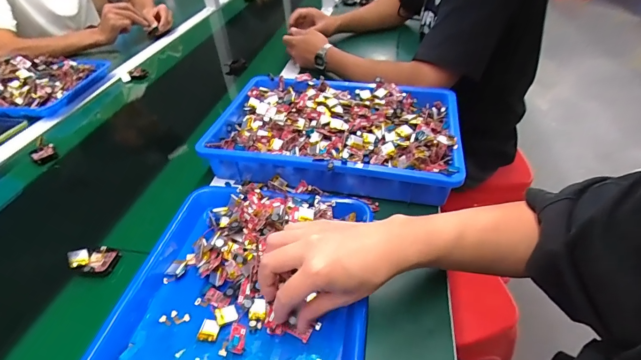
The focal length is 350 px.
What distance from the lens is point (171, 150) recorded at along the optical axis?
1336mm

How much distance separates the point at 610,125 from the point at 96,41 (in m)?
2.09

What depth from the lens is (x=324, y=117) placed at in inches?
22.45

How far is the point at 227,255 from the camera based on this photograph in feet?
1.28

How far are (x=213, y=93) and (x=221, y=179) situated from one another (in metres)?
1.04

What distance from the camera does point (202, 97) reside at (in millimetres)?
1478

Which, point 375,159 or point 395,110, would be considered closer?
point 375,159

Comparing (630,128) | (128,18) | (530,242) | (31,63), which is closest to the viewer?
(530,242)

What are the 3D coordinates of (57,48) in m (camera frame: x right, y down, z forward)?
(-0.706, -0.355, 0.941)

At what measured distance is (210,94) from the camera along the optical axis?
1.47 metres

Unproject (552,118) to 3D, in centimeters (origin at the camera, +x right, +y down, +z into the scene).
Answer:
(110.4, -29.1, 166.8)

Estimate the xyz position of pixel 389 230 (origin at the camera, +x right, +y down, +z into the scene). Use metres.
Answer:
(0.067, 0.049, 0.340)

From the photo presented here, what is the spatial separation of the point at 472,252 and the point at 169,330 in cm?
31.8

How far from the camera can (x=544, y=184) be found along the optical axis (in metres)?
1.53

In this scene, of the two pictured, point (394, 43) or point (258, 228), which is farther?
point (394, 43)

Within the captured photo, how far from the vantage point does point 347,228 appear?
0.34 metres

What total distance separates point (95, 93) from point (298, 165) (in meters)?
0.58

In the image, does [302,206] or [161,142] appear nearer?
[302,206]

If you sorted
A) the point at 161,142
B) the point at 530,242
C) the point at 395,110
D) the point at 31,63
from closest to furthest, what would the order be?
the point at 530,242 → the point at 395,110 → the point at 31,63 → the point at 161,142

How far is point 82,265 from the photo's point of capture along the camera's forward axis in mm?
422

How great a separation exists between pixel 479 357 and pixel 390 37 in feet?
2.76

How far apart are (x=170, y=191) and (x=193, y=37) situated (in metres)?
0.58

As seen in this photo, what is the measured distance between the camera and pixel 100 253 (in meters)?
0.44
